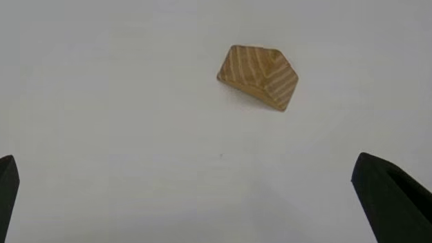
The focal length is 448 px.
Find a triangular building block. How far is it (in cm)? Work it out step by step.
Pixel: (258, 77)
Opposite edges: (226, 55), (295, 89)
Span in pixels = sqrt((295 - 226)^2 + (89 - 55)^2) = 77 px
Physical span: about 4.8 cm
Distance from the camera = focal length * physical span / span in pixels = 448 * 4.8 / 77 = 27.9 cm
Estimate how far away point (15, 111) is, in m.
0.273
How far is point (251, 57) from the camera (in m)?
0.270
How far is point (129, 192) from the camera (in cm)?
27.8
